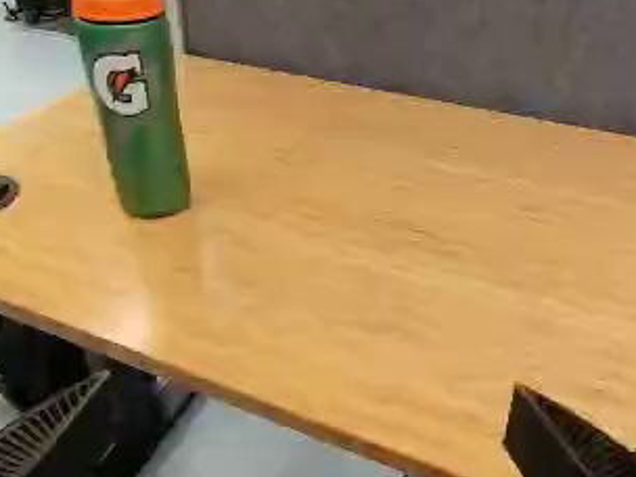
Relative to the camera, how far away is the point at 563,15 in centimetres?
70.6

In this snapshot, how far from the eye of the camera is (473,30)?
0.756 metres

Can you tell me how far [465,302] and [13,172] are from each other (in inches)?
20.39

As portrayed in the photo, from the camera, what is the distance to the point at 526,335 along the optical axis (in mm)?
406

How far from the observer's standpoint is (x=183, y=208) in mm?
529

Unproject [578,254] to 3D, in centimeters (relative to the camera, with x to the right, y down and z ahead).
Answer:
(25.6, 1.6, 49.6)

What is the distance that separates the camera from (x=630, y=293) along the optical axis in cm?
45.2

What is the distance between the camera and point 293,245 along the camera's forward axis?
1.609 ft

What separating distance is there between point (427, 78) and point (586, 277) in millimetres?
458

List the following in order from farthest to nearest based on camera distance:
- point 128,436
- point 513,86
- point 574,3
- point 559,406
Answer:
point 128,436 > point 513,86 > point 574,3 > point 559,406

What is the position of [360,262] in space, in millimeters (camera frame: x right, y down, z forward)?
(40, 24, 473)

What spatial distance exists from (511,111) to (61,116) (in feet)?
2.170

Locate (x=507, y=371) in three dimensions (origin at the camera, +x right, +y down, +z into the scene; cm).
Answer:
(14.4, 10.2, 37.5)

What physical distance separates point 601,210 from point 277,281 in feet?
1.235

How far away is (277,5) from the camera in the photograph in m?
0.842

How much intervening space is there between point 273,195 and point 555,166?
0.358 metres

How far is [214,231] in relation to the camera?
19.86 inches

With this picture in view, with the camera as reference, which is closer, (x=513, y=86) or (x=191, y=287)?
(x=191, y=287)

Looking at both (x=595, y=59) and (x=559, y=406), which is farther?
(x=595, y=59)

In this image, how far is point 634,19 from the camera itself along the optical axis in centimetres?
67.8

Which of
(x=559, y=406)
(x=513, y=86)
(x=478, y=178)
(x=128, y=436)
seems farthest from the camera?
(x=128, y=436)

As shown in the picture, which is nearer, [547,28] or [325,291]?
[325,291]

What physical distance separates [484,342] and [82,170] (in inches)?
18.89
